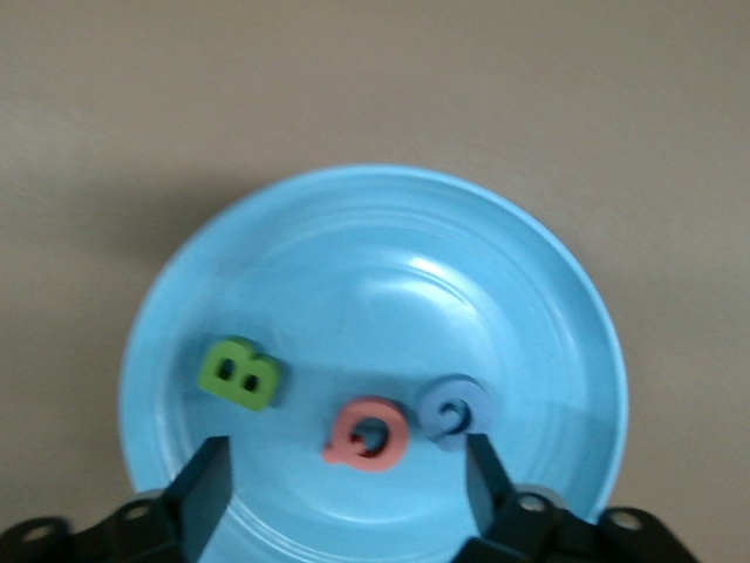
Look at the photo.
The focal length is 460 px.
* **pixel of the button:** no button visible
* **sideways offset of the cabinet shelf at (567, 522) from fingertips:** not visible
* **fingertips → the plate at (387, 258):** 7.5 cm
